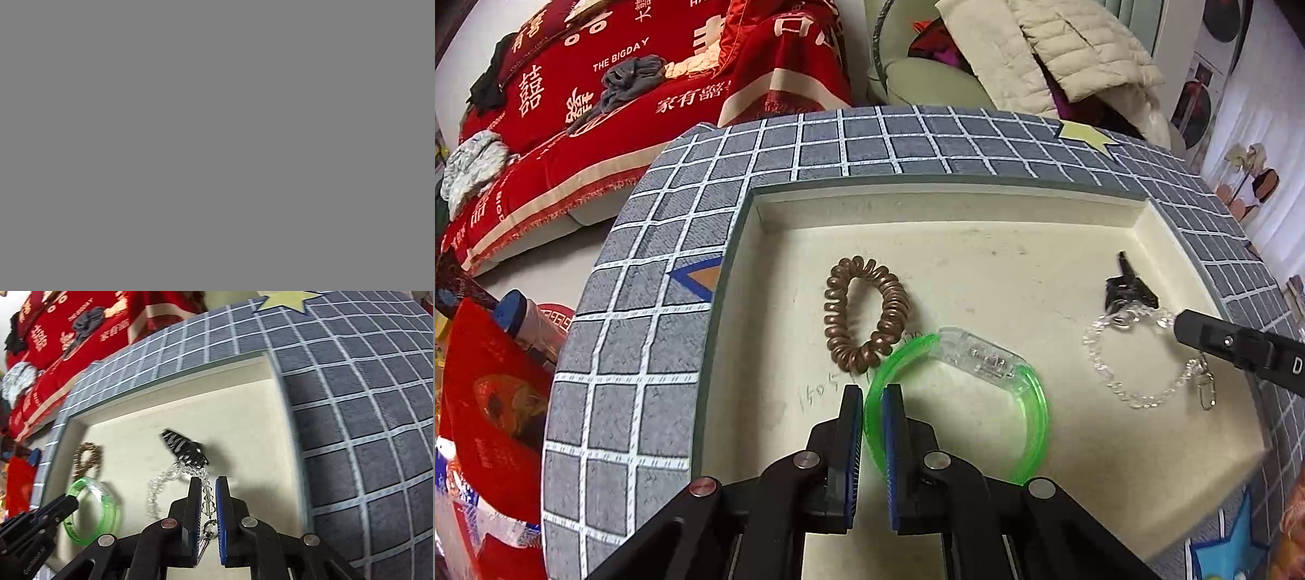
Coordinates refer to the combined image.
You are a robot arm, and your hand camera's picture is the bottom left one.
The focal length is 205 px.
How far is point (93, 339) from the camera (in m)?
0.941
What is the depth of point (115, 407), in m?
0.238
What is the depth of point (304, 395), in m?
0.164
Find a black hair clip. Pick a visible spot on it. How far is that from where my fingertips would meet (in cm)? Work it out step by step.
Where the fingertips would meet: at (208, 488), depth: about 12.9 cm
Black hair clip: at (184, 448), depth: about 15.8 cm
Forward = object depth - fingertip depth = 15.8 - 12.9 = 2.9 cm
Right of the fingertips: about -1.8 cm
Down from the fingertips: about -2.4 cm
Total distance = sqrt(forward^2 + right^2 + down^2) = sqrt(2.9^2 + (-1.8)^2 + (-2.4)^2) = 4.2 cm
